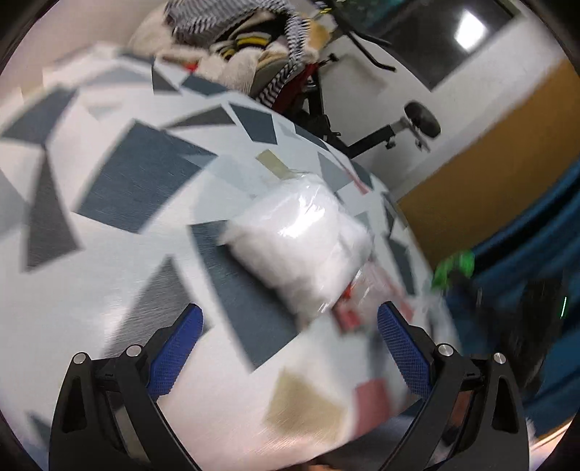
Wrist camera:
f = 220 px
Q1. Can I get the width of the white plastic bag located at x=301, y=243 in meters? Tell me briefly.
A1. My estimate is 0.101 m.

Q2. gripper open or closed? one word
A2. open

Q3. Where along the depth axis is the white plastic bag located at x=301, y=243, counting from the camera in meters? Tell me briefly.
A3. Around 0.163 m.

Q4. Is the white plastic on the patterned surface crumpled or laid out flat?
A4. crumpled

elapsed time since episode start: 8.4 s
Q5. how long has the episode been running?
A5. 8.4 s

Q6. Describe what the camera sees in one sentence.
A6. A tilted view over a white surface with grey, tan and red geometric shapes, with crumpled white and clear plastic in the middle, a pile of fabric at the far edge, and black gripper fingers in the foreground.

